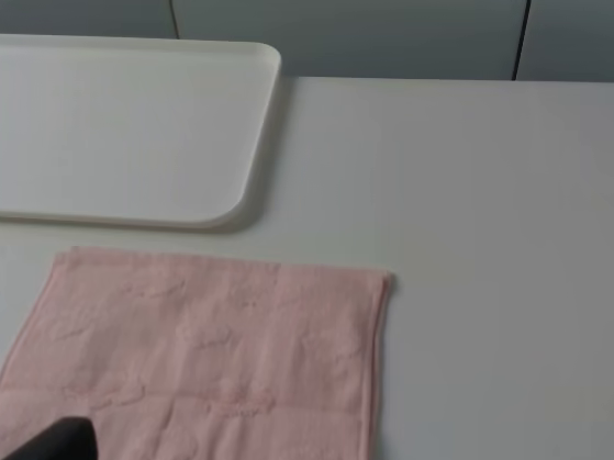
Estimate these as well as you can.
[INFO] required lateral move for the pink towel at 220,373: Left.
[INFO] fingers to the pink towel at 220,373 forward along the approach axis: 27 centimetres.
